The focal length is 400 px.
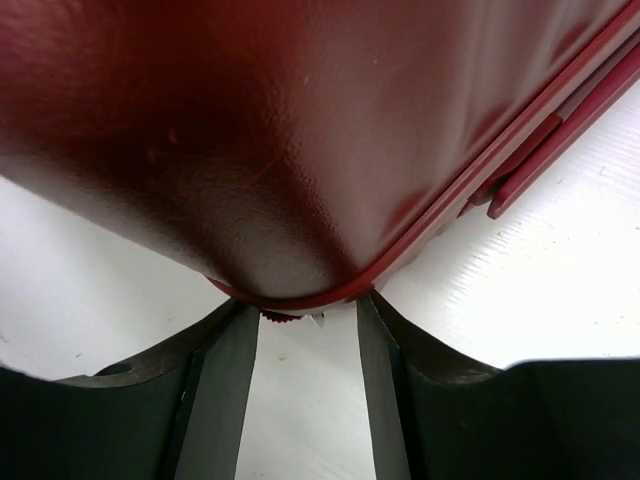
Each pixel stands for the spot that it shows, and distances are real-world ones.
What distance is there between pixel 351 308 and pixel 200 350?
0.167m

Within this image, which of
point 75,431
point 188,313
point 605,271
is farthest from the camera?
point 188,313

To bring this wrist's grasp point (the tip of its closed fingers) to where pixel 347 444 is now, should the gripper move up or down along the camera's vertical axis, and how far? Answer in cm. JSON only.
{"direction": "down", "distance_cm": 9.5}

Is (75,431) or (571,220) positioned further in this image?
(571,220)

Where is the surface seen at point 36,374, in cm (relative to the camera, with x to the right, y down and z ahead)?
(-20.3, 9.3, 27.7)

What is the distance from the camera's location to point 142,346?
10.50 inches

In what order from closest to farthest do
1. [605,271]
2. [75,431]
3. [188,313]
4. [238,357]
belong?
[75,431] < [238,357] < [605,271] < [188,313]

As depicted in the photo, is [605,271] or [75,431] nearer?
[75,431]

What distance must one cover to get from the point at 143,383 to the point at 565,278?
236 mm

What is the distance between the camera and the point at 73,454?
4.6 centimetres

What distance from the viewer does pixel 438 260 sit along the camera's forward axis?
0.243 m

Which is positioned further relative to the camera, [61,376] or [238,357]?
[61,376]

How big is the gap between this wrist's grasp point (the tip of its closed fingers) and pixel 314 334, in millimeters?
104

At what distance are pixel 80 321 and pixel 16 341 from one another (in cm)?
5.5

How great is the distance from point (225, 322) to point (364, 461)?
0.160 m

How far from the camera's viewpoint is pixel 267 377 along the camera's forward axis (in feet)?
0.798

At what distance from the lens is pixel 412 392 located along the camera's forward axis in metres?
0.064

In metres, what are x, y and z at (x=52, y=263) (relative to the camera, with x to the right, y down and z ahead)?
(-0.209, 0.016, 0.303)

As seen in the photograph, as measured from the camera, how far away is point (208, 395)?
8.6cm

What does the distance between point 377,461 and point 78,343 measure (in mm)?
253

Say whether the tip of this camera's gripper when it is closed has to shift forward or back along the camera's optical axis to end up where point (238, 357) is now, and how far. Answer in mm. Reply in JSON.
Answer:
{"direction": "back", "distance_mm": 33}

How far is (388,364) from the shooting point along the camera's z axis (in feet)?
0.281

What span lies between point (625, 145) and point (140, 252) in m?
0.331

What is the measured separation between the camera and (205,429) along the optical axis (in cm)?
8.5

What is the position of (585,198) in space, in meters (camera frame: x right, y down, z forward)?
(0.159, -0.027, 0.237)

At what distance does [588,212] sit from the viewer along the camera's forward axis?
0.234 m

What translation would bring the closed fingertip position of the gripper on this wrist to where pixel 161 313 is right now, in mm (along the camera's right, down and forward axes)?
(-105, 29, 122)
